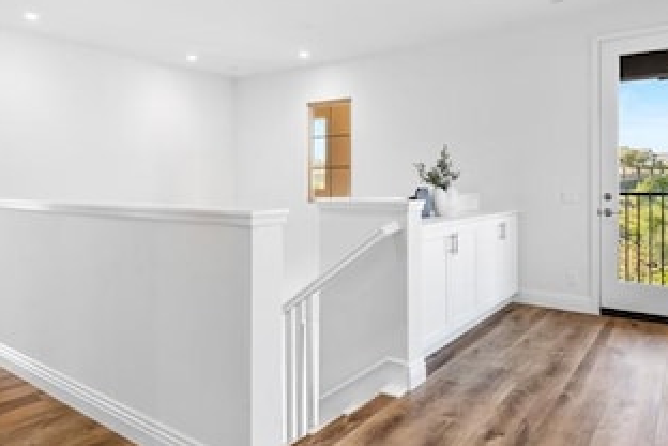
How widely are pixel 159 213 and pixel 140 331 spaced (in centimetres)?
56

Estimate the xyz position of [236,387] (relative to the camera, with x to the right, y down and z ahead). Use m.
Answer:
(-0.37, 0.61, 1.97)

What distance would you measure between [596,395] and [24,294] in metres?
3.32

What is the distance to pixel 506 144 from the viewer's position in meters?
5.02

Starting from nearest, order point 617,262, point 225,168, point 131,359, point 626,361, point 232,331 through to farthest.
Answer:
point 232,331, point 131,359, point 626,361, point 617,262, point 225,168

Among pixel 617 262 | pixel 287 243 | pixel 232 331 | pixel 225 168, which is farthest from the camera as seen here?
pixel 225 168

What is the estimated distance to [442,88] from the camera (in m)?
5.43

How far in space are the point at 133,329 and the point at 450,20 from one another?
3891 millimetres

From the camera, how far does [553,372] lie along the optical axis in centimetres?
323

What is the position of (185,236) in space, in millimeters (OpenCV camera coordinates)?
(-617, 48, 2101)

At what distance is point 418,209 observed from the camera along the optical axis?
3.03 metres

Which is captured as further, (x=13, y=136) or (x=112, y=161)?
(x=112, y=161)

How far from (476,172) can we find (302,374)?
310 cm

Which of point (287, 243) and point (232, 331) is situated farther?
point (287, 243)

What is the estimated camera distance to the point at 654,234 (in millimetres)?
4359

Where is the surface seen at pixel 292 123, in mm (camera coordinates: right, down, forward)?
(-579, -1366, 6787)

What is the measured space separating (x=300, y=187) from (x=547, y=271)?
10.6ft

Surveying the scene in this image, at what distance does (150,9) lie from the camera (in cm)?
437

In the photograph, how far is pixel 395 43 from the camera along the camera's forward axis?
549 centimetres

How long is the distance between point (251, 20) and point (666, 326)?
4.40 meters

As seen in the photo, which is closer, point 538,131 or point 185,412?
point 185,412

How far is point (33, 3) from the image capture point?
4.17 metres

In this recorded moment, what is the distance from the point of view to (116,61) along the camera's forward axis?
5.85 metres
